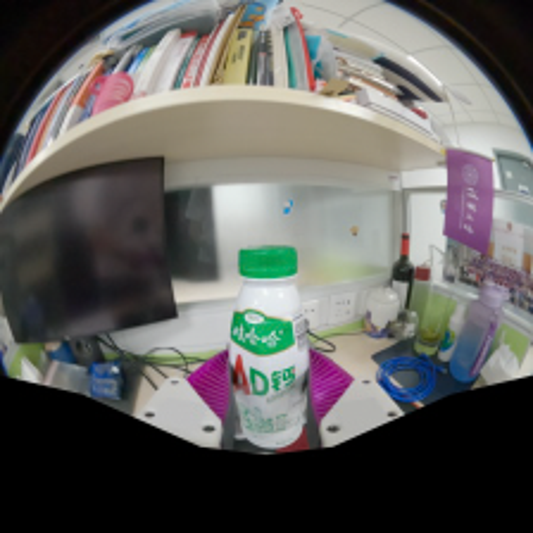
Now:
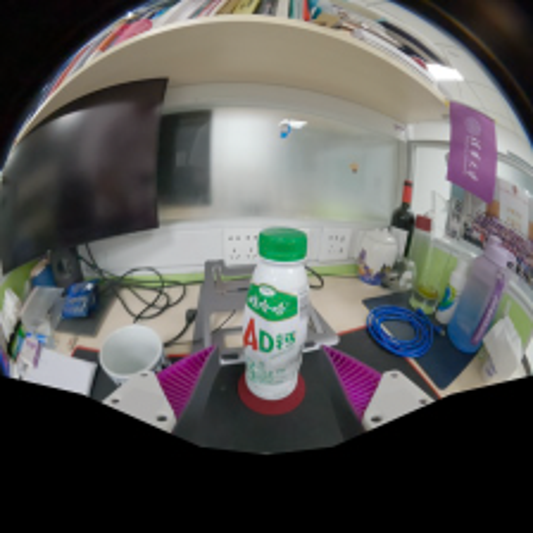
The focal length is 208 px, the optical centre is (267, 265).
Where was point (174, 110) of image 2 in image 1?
[175, 188]
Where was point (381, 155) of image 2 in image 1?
[378, 211]
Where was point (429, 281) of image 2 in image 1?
[430, 326]
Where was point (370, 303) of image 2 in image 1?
[378, 357]
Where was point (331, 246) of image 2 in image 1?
[339, 310]
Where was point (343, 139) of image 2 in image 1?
[342, 204]
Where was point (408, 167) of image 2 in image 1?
[404, 219]
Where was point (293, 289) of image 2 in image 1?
moved
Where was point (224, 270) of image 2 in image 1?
hidden
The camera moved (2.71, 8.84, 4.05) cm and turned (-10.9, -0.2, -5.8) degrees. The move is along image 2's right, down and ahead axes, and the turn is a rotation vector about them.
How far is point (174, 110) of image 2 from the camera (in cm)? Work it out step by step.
In image 1: (175, 188)
Lens distortion: too large to triangulate
Depth by eye ≈ 32.7 cm
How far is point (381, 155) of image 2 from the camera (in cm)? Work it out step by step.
In image 1: (378, 211)
Lens distortion: too large to triangulate
Depth by eye ≈ 47.2 cm
